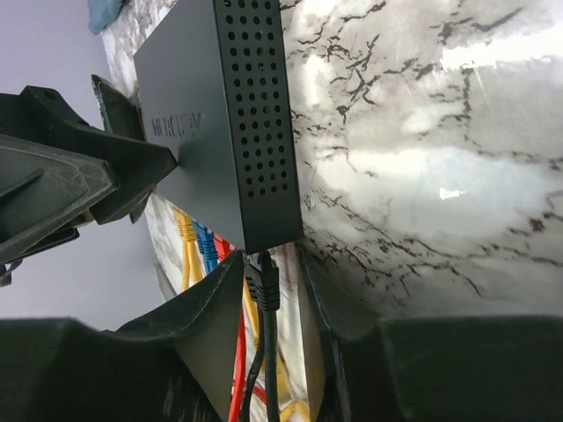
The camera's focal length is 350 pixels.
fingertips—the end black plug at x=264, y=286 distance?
~1.3 cm
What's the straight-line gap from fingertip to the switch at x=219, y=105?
~6.6 cm
